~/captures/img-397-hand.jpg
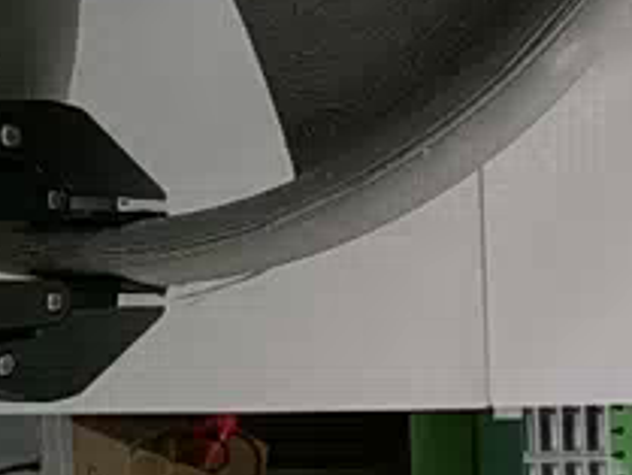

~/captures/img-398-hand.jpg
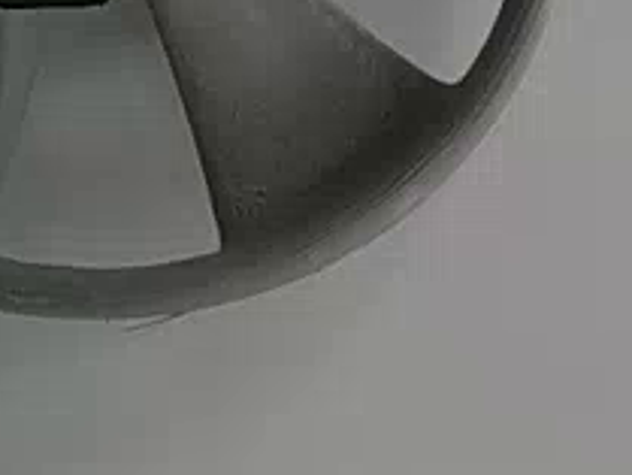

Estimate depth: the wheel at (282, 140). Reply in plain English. 15.6 cm from the camera.
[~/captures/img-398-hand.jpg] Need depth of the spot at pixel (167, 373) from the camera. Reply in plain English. The depth is 29.6 cm.
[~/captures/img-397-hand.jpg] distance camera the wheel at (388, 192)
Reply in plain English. The wheel at (388, 192) sits about 12.2 cm away.
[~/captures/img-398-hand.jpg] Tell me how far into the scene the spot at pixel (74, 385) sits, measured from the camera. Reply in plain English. It's 30.3 cm away.
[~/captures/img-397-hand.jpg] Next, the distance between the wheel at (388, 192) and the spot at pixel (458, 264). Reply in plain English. They're about 33.9 cm apart.
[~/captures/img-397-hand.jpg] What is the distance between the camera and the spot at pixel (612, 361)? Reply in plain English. About 42.5 cm from the camera.
